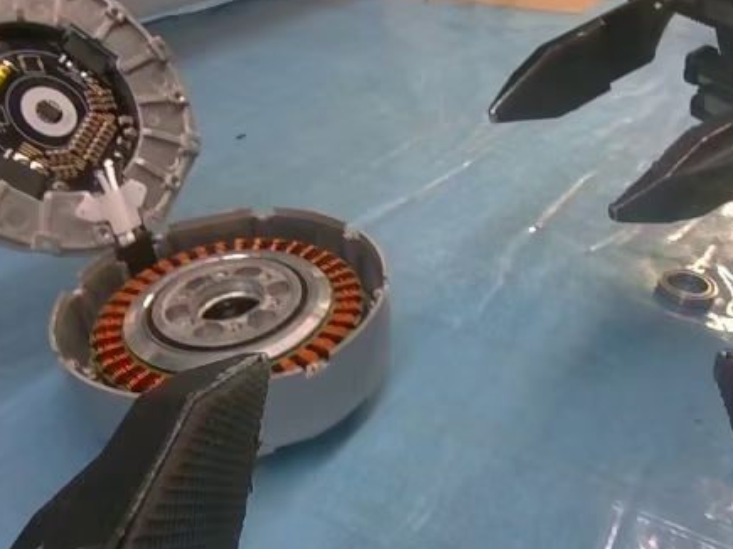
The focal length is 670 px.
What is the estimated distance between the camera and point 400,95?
0.42 metres

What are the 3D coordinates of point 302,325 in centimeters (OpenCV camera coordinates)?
(-1.7, 1.4, 18.2)

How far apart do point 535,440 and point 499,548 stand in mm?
37

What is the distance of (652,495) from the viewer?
16.3 cm

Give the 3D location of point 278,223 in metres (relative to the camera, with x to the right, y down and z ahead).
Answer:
(-0.029, -0.017, 0.227)

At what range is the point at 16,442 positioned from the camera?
7.74 inches

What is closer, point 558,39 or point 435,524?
point 435,524

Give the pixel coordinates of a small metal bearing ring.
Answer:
[688,287]

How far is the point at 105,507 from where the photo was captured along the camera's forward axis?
6.5 cm

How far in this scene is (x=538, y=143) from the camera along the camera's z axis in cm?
34.9

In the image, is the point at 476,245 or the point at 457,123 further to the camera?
the point at 457,123

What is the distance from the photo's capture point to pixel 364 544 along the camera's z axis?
0.522ft

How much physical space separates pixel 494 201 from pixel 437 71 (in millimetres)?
187

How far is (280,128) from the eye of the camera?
15.20 inches

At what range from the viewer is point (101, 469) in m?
0.07

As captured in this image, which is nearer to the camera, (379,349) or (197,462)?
(197,462)

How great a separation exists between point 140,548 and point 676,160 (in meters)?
0.17
